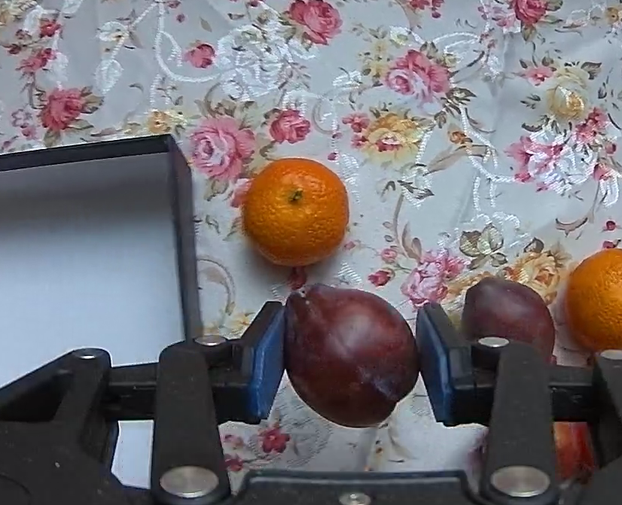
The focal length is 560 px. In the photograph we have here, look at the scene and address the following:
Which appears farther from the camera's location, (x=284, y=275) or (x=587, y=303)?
(x=284, y=275)

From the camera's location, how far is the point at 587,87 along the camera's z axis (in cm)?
23.8

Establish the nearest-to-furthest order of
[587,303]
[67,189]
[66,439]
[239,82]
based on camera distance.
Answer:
[66,439]
[587,303]
[67,189]
[239,82]

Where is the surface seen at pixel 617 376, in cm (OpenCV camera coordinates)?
(5.0, 2.2, 8.2)

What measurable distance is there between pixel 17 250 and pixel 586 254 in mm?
249

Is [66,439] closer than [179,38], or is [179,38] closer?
[66,439]

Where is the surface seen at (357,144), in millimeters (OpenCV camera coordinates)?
(20, -46, 236)

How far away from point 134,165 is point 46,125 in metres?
0.07

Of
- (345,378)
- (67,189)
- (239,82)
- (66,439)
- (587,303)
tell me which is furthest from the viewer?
(239,82)

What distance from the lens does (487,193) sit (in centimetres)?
23.2

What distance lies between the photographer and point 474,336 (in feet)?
0.66

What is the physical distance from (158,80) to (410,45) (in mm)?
118

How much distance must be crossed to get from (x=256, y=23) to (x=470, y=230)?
136 millimetres

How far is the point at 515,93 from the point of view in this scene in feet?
0.78

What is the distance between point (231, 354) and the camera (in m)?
0.11

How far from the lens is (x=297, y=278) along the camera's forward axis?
0.745ft

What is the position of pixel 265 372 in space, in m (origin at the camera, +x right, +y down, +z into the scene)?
(-0.009, 0.024, 0.110)

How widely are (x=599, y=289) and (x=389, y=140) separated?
107mm

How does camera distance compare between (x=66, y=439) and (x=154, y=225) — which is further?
(x=154, y=225)

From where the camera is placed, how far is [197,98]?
24.1 cm

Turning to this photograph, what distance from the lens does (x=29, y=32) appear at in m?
0.25

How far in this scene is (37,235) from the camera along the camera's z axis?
0.737ft

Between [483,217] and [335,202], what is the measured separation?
0.07 metres
